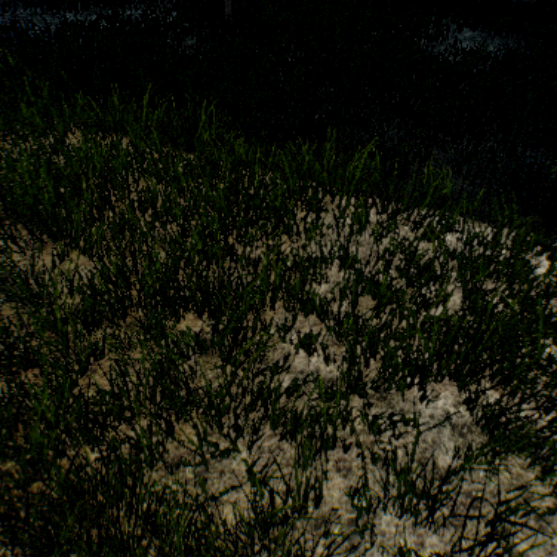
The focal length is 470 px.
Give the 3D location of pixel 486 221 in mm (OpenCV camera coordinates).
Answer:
(2311, -671, 5204)

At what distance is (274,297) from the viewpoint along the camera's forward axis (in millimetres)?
4183

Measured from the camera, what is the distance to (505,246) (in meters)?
4.79

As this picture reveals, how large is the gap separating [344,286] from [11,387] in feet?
8.48

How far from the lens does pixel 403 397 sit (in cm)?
370

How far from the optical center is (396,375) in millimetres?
3696

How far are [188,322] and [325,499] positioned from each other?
1.71m

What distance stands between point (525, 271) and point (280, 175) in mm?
2590

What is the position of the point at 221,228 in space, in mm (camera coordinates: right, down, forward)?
(-544, -511, 4522)

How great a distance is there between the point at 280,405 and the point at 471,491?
4.47 feet

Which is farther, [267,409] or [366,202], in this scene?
[366,202]

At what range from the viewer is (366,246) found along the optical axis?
485 centimetres

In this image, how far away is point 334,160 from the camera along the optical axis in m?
5.34

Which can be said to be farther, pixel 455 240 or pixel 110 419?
pixel 455 240

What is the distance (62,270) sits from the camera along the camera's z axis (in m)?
4.48

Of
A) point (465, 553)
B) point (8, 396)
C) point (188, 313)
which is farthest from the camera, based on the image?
point (188, 313)

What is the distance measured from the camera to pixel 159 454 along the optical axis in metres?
3.36

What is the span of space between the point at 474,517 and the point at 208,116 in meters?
5.13

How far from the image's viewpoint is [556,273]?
463 centimetres

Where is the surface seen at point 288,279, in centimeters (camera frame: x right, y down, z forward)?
(9, -3, 415)

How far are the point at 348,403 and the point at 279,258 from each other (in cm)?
153

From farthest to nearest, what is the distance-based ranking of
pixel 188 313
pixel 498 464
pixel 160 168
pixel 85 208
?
pixel 160 168, pixel 85 208, pixel 188 313, pixel 498 464

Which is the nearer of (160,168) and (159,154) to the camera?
(160,168)
